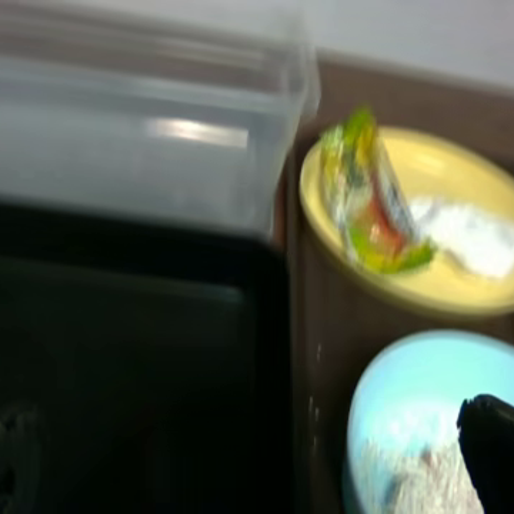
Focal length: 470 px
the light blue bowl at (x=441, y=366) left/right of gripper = Right.
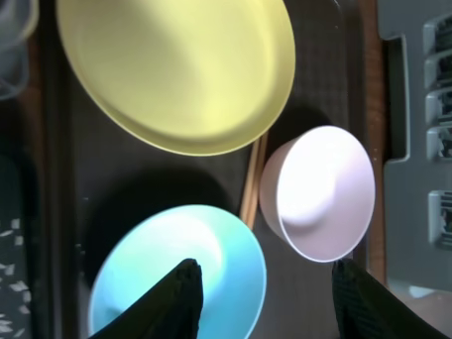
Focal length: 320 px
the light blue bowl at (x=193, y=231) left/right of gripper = Left.
